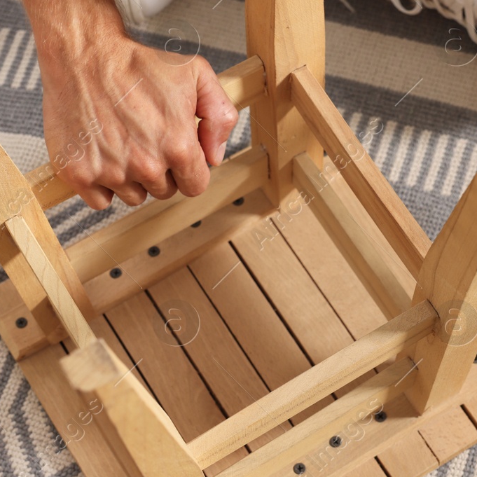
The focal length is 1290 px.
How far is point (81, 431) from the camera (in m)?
1.20
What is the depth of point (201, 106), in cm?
101.0
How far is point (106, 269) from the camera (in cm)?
118.6
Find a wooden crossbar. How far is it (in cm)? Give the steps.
Pixel: (314, 383)
Edge pixels: (193, 457), (436, 312)
Apparent size = √((436 - 193)² + (457 - 312)²) = 283 px
Actual size ≈ 21.0 cm
Distance from the camera = focal length · actual size / apparent size = 1290 · 21.0 / 283 = 95.7 cm
